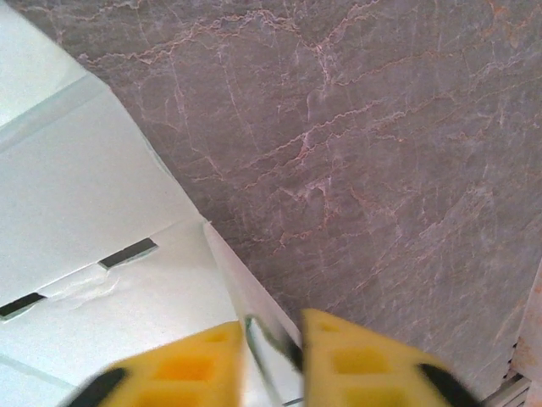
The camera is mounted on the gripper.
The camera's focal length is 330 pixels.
### Please compare point (467, 326) and point (412, 265) and say which is nearer to the camera. Answer in a sentence.
I'd say point (412, 265).

### Which object lies further away from the lens, point (325, 364) or point (21, 344)? Answer in a sentence.
Point (21, 344) is more distant.

### How far is point (337, 49) from me, looking through this camera? Tell me briefly.
Roughly 6.8 inches from the viewpoint.

### depth of point (41, 380)
Answer in a sentence.
Its depth is about 5.8 inches.

### What's the camera depth reading for point (240, 47)? Tell me briefly.
Approximately 5.9 inches.

### I'm wondering how far point (240, 47) is from point (21, 344). Tell me briefly.
Looks like 6.2 inches.

### From point (325, 364), how far is point (337, 49)? Tell me briefly.
Somewhere around 6.2 inches.

